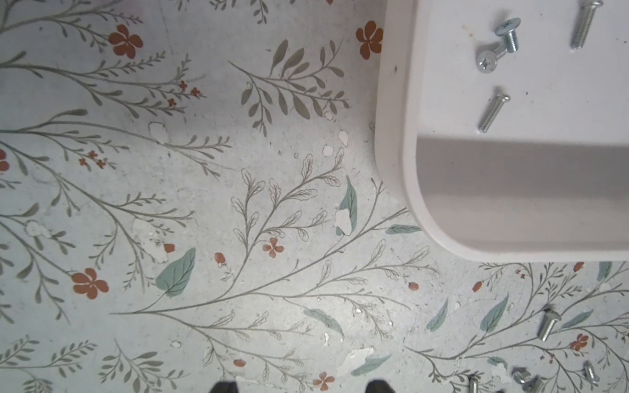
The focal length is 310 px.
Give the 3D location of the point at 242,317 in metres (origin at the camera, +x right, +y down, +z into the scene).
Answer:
(-0.048, 0.074, 0.196)

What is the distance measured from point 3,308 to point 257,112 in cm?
18.2

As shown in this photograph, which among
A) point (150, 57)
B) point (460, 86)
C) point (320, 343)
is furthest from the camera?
point (320, 343)

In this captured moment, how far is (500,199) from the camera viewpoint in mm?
204

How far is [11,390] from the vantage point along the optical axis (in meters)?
0.181

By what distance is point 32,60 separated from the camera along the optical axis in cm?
15.6

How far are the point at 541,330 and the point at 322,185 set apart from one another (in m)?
0.203

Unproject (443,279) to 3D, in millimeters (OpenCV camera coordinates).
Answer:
(90, 55, 214)

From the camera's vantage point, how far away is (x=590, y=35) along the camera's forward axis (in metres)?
0.190

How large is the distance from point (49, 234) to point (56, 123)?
0.189 feet

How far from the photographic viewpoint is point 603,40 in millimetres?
192

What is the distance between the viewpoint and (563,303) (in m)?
0.234

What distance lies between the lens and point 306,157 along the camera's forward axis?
18.5 centimetres

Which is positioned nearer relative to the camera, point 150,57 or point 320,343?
point 150,57

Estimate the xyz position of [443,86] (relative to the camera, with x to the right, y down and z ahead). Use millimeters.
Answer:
(74, -59, 185)

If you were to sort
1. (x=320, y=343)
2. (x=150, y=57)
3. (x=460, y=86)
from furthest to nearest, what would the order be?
(x=320, y=343), (x=460, y=86), (x=150, y=57)

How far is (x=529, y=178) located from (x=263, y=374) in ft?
0.708

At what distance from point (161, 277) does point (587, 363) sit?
33.8 cm

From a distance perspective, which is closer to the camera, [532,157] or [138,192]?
[138,192]

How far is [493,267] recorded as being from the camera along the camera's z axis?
21.8 centimetres

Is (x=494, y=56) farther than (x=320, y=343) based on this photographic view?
No

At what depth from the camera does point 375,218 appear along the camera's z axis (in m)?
0.199

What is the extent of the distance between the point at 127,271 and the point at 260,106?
0.393 feet
